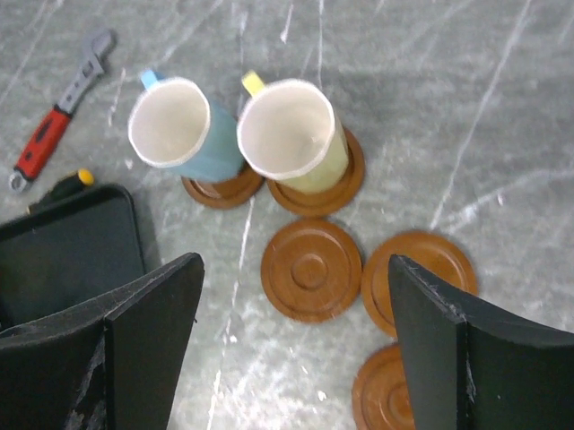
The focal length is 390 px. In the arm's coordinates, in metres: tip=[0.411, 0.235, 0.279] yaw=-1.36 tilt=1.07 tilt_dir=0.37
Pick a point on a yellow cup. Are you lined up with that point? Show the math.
Yellow cup: at (291, 136)
Where the gripper would land if lowered vertically: (377, 274)
Offset right in the image ≈ -0.067 m
Offset up in the image ≈ 0.126 m
Image right, in the arm's axes = (cos(yaw), sin(yaw)) = (cos(-1.36), sin(-1.36)) = (0.209, -0.978)
Image up, in the arm's axes = (-sin(yaw), cos(yaw)) = (0.978, 0.209)
Move = offset right × image right + offset up × image up = -0.067 × (0.209, -0.978) + 0.126 × (0.978, 0.209) = (0.109, 0.092) m
Target = tip + move = (0.411, 0.235) + (0.109, 0.092) = (0.520, 0.327) m
Distance to move = √(0.109² + 0.092²) = 0.143 m
Lined up (within 0.02 m)? 0.143 ≥ 0.02, so no
